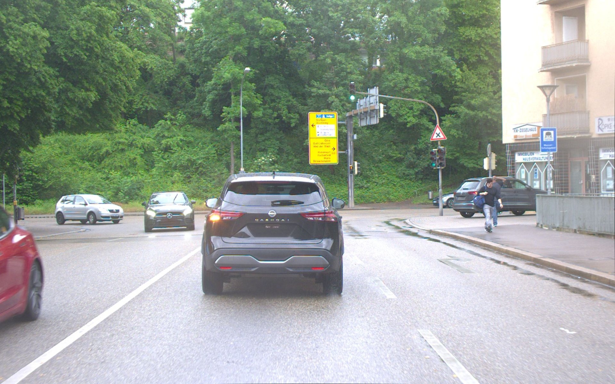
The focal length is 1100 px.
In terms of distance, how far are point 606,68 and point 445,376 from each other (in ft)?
123

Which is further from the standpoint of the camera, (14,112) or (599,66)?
(599,66)

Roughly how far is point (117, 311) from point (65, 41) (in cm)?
3013

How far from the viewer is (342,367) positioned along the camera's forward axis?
8.87 m

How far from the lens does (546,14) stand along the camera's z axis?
157 ft

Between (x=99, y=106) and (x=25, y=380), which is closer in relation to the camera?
(x=25, y=380)

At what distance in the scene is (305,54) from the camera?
257ft

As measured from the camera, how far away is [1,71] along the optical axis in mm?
39210

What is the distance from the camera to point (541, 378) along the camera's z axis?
328 inches

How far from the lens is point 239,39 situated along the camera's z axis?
7630 cm

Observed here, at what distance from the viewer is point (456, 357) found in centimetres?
933

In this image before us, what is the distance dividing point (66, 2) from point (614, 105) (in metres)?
21.8

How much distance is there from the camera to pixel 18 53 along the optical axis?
1569 inches

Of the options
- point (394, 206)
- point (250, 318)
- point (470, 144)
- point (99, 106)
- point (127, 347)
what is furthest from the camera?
point (470, 144)

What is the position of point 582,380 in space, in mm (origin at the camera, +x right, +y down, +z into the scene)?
(2080, 1433, 8250)

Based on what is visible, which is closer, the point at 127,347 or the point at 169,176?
the point at 127,347

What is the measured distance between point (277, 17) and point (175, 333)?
65.0 metres

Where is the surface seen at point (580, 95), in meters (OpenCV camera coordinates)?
(11.20, -3.77, 44.77)

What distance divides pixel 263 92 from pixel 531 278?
60484 millimetres

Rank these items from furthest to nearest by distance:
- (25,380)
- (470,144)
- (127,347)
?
(470,144)
(127,347)
(25,380)

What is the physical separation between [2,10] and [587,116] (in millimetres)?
22919

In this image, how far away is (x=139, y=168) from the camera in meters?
77.8

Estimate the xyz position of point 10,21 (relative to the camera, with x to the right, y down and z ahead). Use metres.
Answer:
(-10.50, -5.89, 39.00)
